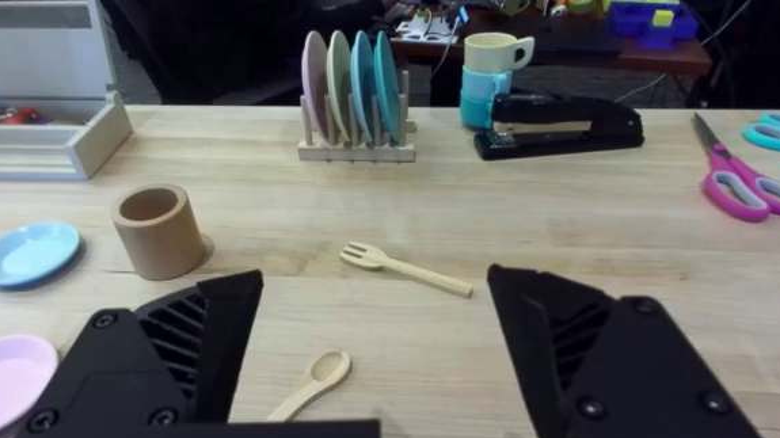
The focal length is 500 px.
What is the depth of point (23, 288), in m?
0.405
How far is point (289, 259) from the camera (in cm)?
42.3
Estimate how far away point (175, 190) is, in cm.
40.5
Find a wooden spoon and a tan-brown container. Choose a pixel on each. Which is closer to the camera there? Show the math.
Wooden spoon: at (327, 373), depth ≈ 33.4 cm
Tan-brown container: at (170, 231), depth ≈ 38.2 cm
Compare the depths: 33.4 < 38.2
Closer: wooden spoon
